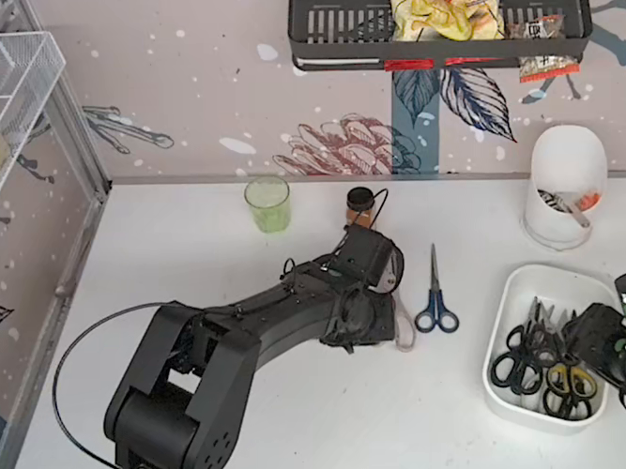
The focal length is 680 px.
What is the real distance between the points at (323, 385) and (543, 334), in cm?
32.9
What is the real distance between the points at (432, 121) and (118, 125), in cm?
55.1
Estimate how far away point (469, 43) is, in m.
0.899
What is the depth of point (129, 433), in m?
0.546
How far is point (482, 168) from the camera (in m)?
1.270
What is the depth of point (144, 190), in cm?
125.2
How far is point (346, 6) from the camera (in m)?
0.964
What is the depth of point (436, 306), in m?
1.053
